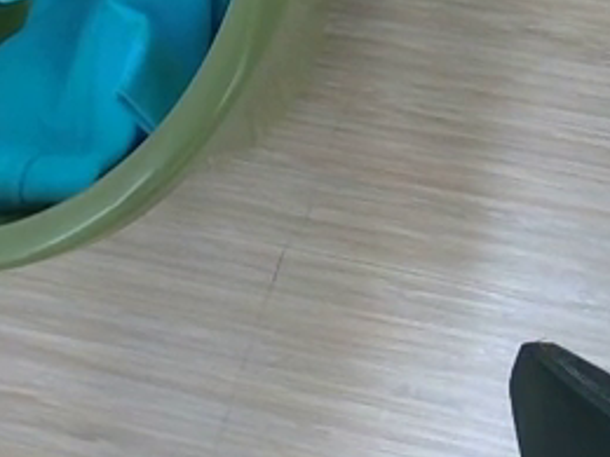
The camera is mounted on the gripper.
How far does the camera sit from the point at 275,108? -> 34.4 centimeters
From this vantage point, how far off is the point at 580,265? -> 33.4 centimeters
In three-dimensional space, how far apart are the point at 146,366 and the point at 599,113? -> 19.4 centimeters
